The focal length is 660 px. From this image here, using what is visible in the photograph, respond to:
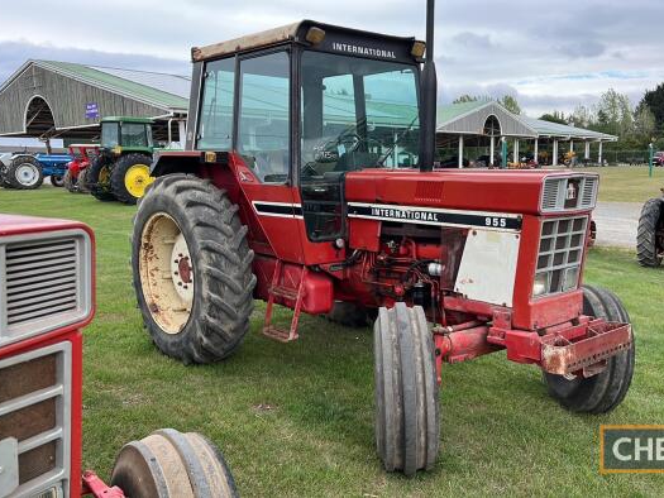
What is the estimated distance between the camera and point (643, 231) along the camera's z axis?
10021 millimetres

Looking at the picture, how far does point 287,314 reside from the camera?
21.2ft

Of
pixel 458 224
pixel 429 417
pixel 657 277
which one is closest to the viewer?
pixel 429 417

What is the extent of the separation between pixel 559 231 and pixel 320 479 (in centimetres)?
193

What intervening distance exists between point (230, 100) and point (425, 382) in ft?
9.26

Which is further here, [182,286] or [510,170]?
[182,286]

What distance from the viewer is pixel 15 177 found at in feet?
80.2

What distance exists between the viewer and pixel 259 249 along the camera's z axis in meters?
5.18

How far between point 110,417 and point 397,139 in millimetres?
2781

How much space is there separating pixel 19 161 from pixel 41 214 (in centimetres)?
954

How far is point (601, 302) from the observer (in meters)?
4.24

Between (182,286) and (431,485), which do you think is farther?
(182,286)

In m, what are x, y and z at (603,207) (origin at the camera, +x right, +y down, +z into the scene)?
(8.56, -1.29, 20.54)

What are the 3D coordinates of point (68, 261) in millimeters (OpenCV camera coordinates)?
(-684, 31, 1764)

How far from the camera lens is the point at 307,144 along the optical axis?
4630mm

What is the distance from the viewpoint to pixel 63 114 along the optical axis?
106 feet

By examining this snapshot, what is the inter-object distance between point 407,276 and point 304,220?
2.66ft

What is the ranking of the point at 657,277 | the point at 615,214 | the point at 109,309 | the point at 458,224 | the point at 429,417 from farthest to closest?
1. the point at 615,214
2. the point at 657,277
3. the point at 109,309
4. the point at 458,224
5. the point at 429,417

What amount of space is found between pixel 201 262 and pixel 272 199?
66 cm

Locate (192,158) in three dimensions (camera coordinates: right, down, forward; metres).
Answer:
(-1.09, -0.71, 5.28)

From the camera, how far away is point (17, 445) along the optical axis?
1.72 metres

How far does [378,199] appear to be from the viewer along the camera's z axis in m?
4.40

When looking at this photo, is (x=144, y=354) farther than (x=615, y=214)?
No
